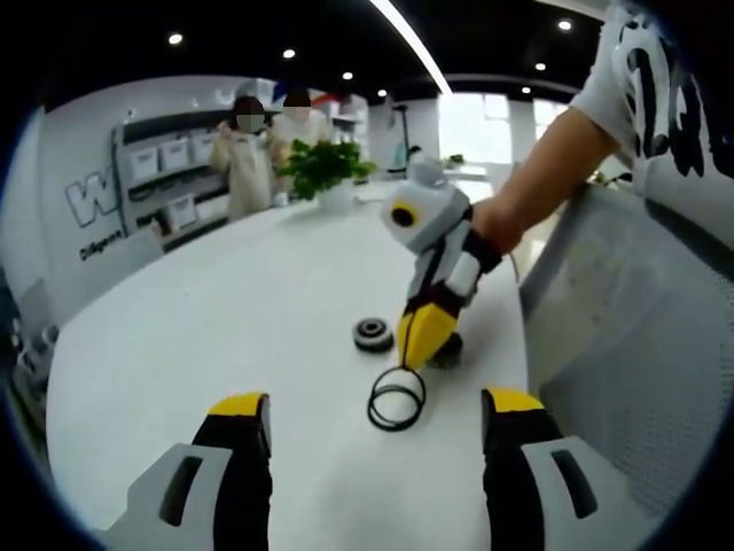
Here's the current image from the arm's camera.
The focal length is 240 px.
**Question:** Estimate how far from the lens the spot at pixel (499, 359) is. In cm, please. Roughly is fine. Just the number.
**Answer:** 22

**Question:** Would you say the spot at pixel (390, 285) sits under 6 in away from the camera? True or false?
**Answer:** False

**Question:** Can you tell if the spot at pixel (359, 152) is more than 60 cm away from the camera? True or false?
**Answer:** True

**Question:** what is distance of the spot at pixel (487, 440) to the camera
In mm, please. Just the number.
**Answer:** 74

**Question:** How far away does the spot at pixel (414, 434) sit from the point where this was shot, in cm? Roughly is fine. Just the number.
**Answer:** 16

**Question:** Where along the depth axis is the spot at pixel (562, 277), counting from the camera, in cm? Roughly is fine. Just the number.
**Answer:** 25

